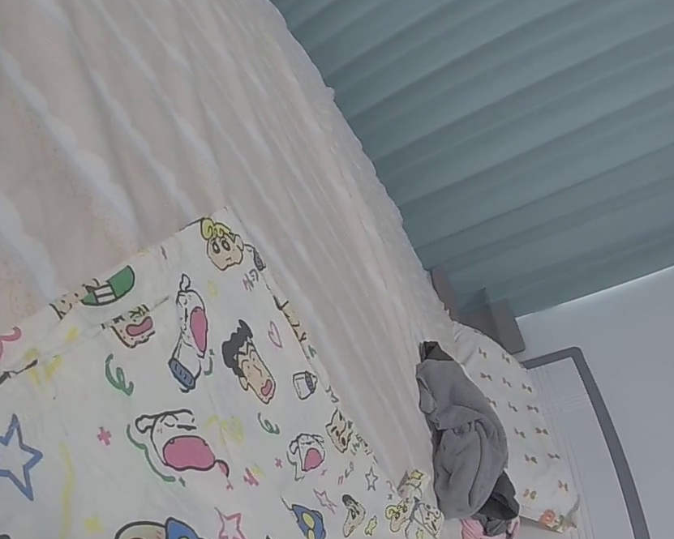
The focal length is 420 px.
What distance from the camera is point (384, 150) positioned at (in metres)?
1.638

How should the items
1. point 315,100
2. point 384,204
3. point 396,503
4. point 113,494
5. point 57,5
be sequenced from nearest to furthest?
point 113,494, point 57,5, point 396,503, point 315,100, point 384,204

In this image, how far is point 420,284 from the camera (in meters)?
1.301

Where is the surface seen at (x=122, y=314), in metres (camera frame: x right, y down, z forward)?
(-0.102, 0.020, 0.185)

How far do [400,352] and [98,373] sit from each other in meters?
0.621

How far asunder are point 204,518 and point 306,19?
5.182 feet

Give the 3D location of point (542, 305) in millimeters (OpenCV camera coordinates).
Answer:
(944, 131, 1964)

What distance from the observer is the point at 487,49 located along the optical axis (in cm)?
144.7

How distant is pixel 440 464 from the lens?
728 mm

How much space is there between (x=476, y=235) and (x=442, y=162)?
0.363 m

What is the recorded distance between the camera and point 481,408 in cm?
80.2

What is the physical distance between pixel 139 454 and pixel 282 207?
35.6cm

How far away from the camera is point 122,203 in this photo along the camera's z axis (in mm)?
229

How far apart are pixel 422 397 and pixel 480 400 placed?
0.412 feet

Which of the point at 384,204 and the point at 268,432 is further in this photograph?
the point at 384,204

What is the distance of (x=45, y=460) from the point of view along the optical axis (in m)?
0.109

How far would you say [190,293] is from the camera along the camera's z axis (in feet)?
0.818

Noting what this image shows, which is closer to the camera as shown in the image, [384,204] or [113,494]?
[113,494]

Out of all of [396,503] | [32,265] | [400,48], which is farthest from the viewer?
[400,48]

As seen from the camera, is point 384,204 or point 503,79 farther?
point 503,79

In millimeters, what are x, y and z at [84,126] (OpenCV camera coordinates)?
(-146, -96, 227)

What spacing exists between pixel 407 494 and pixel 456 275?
157.8cm

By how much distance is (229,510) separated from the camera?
7.40 inches
